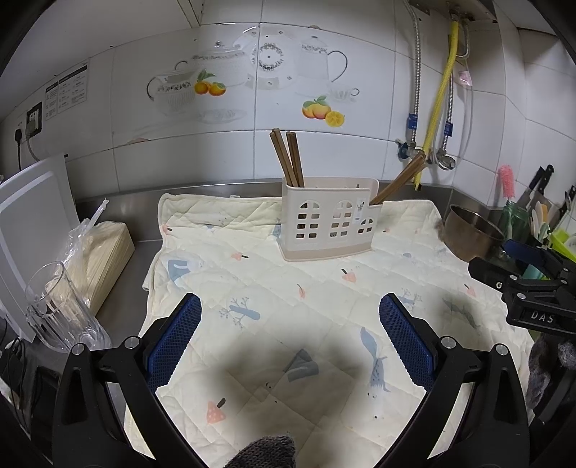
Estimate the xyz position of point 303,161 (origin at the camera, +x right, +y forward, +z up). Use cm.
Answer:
(3.0, 48.1, 16.0)

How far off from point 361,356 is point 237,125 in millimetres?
459

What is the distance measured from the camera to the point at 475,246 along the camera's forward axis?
38.8cm

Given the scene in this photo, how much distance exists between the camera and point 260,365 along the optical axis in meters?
0.228

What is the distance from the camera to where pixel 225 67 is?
1.109ft

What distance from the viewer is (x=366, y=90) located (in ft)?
1.371

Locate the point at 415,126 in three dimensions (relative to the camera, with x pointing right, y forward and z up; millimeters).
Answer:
(313, 446, 265)

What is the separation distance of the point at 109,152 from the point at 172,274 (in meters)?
0.328

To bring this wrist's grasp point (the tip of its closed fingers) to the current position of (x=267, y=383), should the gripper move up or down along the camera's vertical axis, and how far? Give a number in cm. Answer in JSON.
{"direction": "down", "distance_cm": 13.6}

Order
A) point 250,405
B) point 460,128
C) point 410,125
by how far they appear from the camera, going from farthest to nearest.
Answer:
point 460,128 → point 410,125 → point 250,405

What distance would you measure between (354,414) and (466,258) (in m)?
0.458

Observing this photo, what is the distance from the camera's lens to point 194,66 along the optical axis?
320 mm

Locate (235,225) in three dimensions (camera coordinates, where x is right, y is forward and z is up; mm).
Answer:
(-115, 462, 14)

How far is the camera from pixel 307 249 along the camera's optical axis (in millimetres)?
407

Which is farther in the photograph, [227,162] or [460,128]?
[460,128]

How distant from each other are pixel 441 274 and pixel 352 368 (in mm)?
298

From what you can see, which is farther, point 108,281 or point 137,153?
point 137,153

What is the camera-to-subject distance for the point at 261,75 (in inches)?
14.36

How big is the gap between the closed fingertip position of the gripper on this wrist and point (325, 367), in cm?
16.6

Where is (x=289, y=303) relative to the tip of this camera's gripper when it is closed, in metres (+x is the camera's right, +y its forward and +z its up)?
(-0.001, 0.192, -0.072)

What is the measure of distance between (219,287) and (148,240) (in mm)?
261

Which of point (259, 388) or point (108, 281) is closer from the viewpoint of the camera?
point (259, 388)

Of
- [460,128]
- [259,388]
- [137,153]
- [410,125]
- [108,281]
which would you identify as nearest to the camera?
[259,388]

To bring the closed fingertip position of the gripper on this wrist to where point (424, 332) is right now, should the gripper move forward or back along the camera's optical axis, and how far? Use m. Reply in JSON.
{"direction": "back", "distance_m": 0.058}

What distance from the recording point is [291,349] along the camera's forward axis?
25.2 centimetres

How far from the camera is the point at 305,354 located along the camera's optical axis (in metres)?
0.246

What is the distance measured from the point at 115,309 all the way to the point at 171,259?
143 mm
